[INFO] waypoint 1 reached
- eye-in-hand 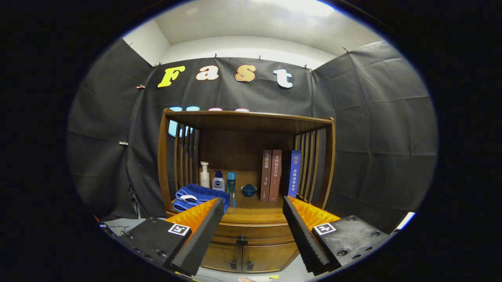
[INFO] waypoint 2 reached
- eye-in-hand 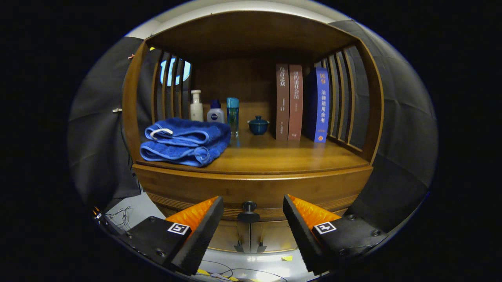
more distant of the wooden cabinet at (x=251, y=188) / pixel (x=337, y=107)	pixel (x=337, y=107)
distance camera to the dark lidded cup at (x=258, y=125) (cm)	40.1
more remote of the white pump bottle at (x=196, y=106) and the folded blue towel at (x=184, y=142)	white pump bottle
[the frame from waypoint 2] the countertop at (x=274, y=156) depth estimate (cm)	25.5
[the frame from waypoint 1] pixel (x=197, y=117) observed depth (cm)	39.1
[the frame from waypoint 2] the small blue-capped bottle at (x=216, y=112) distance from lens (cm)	40.3
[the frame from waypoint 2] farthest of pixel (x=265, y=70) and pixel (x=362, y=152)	pixel (x=265, y=70)
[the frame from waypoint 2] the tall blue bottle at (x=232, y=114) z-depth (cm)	39.3
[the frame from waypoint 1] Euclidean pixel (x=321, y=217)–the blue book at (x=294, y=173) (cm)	44.8
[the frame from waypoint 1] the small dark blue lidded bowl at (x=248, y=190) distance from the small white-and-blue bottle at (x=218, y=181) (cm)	15.0
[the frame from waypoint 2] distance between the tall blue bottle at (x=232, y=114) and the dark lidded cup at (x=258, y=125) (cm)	9.1
